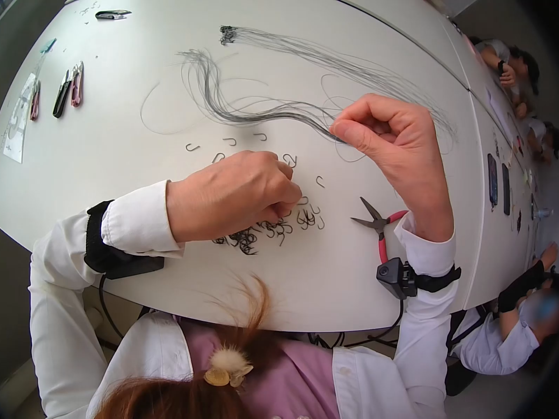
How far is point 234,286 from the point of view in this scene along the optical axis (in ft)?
0.731

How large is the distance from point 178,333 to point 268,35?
40.1cm

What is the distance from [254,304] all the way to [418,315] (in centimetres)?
22.9

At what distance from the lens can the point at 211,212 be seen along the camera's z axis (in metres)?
0.139

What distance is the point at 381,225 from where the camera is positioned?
257mm

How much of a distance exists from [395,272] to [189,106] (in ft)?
0.992

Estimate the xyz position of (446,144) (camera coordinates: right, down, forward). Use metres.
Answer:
(0.329, -0.122, 0.310)

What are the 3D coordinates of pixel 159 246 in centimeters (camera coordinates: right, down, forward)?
(-8.4, 2.7, 13.4)

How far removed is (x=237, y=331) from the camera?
200mm

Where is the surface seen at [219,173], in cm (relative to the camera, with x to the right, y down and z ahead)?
(-4.3, -2.6, 15.1)

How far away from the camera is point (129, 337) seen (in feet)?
0.498

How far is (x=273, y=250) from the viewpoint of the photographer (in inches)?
9.17

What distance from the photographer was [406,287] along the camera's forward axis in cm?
20.6

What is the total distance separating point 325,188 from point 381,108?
129 millimetres

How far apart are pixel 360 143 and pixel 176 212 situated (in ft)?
0.450

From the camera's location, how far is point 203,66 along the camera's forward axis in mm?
216

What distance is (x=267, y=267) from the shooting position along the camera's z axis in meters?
0.231
